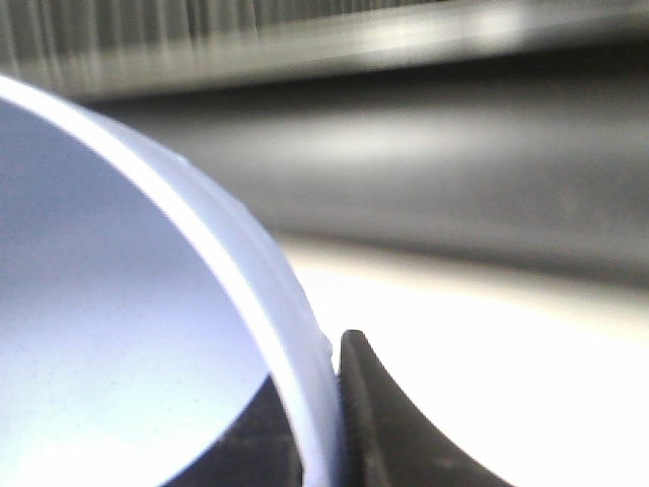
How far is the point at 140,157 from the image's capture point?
0.272ft

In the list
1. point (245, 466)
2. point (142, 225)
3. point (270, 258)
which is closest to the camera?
point (245, 466)

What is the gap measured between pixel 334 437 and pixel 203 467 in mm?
24

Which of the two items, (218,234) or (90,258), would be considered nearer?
(218,234)

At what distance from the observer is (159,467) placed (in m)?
0.149

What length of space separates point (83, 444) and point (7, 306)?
0.048 m

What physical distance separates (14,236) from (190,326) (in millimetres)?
58

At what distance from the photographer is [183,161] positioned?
4.71 inches

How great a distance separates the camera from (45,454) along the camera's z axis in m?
0.152

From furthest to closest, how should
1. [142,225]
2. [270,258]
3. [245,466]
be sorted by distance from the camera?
[142,225] > [270,258] > [245,466]

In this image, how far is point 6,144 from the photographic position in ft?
0.408

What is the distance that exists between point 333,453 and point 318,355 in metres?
0.020

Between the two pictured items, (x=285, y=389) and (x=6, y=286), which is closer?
(x=285, y=389)

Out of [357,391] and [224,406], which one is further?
[224,406]

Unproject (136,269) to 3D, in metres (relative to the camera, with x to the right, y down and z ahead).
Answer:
(-0.059, 0.011, 0.153)

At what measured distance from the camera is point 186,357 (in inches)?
5.96

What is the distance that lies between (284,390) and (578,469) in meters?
0.320

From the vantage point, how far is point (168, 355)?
0.499ft

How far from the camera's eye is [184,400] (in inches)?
5.94

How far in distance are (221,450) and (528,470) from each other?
1.079 ft

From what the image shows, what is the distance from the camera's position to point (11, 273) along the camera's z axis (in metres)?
0.151

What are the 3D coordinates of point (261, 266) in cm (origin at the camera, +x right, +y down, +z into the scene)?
(-1.3, 0.6, 9.5)

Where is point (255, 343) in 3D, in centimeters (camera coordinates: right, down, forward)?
(-2.2, 3.3, 14.7)
